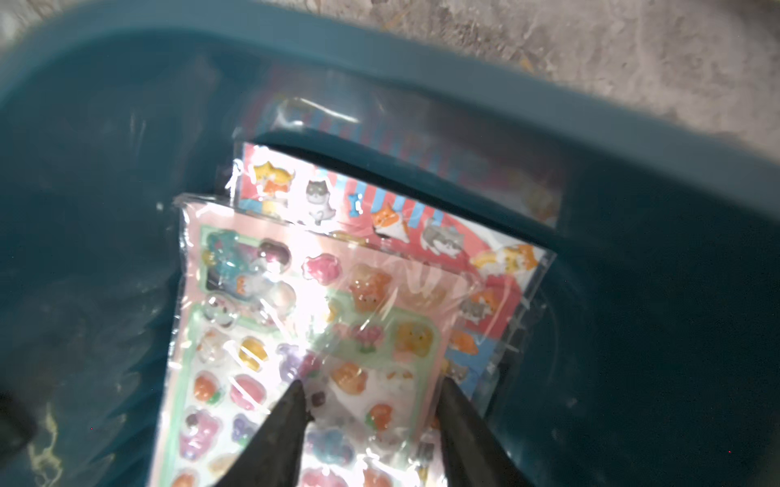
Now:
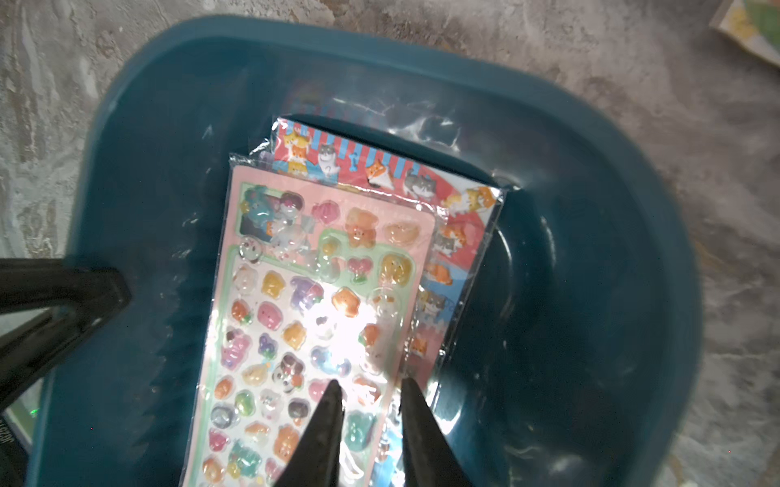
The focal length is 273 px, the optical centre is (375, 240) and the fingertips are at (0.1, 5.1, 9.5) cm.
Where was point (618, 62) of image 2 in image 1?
[756, 116]
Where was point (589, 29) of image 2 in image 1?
[723, 67]
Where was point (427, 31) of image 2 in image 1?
[501, 41]
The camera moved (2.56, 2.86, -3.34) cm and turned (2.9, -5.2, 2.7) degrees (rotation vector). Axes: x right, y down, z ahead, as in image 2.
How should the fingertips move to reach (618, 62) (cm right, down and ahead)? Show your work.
In image 1: (756, 116)
Lens distortion: small
Corrected for the turn = (756, 116) rotated by (-2.9, 5.2, -2.7) degrees = (821, 95)
Disparity in x = 821 - 618 = 203 px
Pixels from centre = 821 - 375 = 446 px
Depth = (focal length · move right - pixels from centre · move ahead) / disparity = (273 · 2.56 - 446 · (-3.34)) / 203 = (698.88 - (-1489.64)) / 203 = 2188.52 / 203 = 10.8 cm
Right of the camera ≈ 9.6 cm
Down from the camera ≈ -6.6 cm
From the fingertips = (right, down, depth) - fingertips = (9.6, -6.6, 10.8) - (0.1, 5.1, 9.5) = (9.5, -11.7, 1.3) cm
Would closing now pinch that exact spot? no
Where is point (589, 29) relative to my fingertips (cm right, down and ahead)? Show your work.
In image 1: (723, 67)
Lens distortion: small
Corrected for the turn = (723, 67) rotated by (-2.9, 5.2, -2.7) degrees = (773, 47)
Disparity in x = 773 - 589 = 184 px
Pixels from centre = 773 - 375 = 398 px
Depth = (focal length · move right - pixels from centre · move ahead) / disparity = (273 · 2.56 - 398 · (-3.34)) / 184 = (698.88 - (-1329.32)) / 184 = 2028.2 / 184 = 11.0 cm
Right of the camera ≈ 8.7 cm
Down from the camera ≈ -8.0 cm
From the fingertips = (right, down, depth) - fingertips = (8.7, -8.0, 11.0) - (0.1, 5.1, 9.5) = (8.6, -13.1, 1.5) cm
Would closing now pinch that exact spot? no
